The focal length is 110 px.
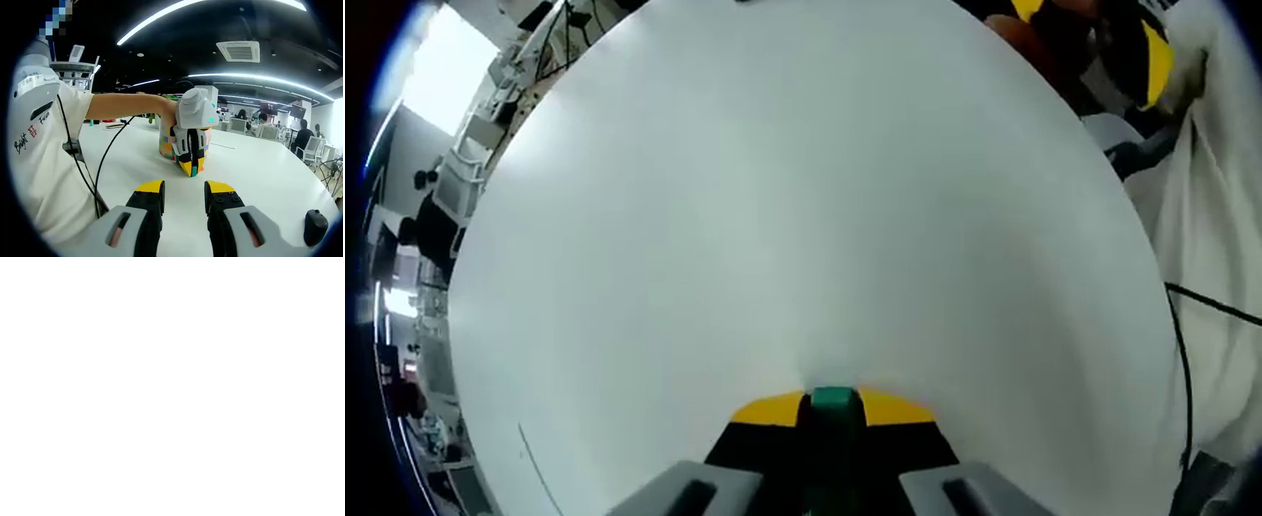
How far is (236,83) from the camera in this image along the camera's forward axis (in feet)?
14.479

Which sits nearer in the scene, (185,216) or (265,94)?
(185,216)

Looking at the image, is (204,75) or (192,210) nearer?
(192,210)

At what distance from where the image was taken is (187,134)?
0.279 metres

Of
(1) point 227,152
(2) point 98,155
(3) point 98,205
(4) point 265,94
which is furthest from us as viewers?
(4) point 265,94

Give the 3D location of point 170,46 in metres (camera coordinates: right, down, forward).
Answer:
(-0.244, -2.232, 2.340)

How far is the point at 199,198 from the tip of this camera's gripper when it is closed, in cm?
10.9

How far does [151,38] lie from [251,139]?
2.948 metres

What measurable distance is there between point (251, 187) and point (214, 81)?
17.696 ft

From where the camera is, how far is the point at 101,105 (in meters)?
0.239

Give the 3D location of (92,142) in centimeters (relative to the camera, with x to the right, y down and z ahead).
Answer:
(-41.4, 5.9, 41.0)

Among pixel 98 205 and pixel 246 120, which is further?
pixel 246 120

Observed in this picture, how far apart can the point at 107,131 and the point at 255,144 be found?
106.2 cm

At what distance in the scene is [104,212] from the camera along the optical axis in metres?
0.120

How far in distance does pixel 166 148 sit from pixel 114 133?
44.8cm

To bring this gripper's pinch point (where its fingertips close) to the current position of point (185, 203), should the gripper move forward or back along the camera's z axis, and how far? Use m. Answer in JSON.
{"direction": "forward", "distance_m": 0.049}

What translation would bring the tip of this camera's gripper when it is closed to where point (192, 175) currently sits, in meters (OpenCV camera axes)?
(0.022, 0.064, 0.148)

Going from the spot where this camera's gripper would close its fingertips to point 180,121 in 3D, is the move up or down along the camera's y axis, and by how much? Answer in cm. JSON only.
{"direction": "up", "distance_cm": 7.2}

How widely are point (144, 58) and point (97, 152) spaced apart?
12.433 ft

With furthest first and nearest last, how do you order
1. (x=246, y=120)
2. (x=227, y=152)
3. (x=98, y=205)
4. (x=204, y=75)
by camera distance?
(x=204, y=75) → (x=246, y=120) → (x=227, y=152) → (x=98, y=205)

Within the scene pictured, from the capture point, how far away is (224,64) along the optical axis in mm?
2893

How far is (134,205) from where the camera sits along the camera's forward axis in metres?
0.062

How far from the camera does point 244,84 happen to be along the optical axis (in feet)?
14.238

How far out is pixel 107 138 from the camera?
1.661 feet

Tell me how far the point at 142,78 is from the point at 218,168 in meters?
5.616

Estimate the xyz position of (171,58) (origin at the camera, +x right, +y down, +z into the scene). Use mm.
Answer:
(-276, -2292, 3025)

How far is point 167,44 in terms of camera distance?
7.540ft
